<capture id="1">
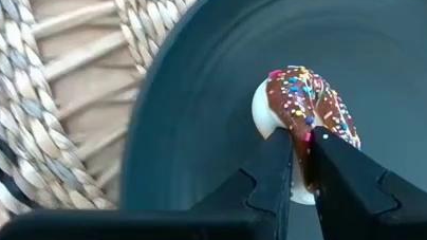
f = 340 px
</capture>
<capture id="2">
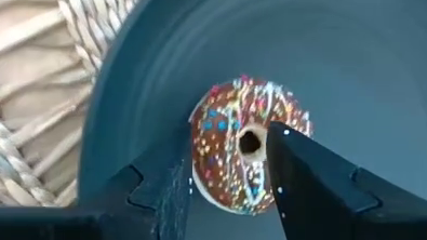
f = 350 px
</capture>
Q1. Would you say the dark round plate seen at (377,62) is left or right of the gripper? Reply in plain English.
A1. Right.

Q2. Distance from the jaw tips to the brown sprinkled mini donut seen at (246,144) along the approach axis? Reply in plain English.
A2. About 0.7 inches.

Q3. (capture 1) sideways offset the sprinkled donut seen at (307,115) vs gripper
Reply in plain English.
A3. About 0.2 inches to the right.

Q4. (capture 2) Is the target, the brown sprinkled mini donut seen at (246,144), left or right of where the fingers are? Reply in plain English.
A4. The answer is right.

